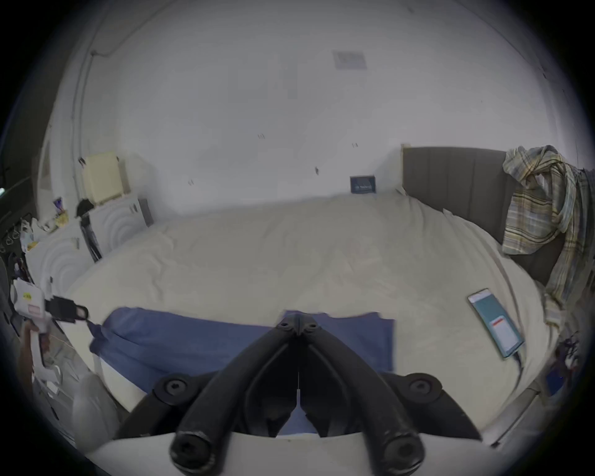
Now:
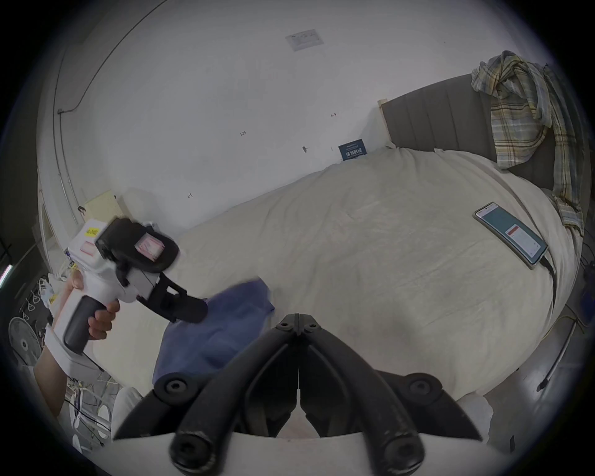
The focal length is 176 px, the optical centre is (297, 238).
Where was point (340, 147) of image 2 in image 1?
[352, 178]
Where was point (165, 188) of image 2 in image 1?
[168, 167]
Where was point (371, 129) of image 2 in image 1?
[387, 169]
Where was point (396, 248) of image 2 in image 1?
[389, 317]
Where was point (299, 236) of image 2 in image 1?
[296, 273]
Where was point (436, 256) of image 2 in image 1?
[423, 334]
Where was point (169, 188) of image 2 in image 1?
[173, 169]
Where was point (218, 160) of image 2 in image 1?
[228, 157]
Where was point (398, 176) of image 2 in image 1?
[405, 233]
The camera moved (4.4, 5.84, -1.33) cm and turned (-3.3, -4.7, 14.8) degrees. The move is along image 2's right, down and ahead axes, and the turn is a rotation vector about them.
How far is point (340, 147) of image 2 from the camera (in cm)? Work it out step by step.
Match in image 1: (352, 178)
Lens distortion: too large to triangulate
Estimated depth: about 106.2 cm
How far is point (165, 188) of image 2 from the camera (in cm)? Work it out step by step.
Match in image 1: (168, 167)
Lens distortion: too large to triangulate
Estimated depth: about 121.6 cm
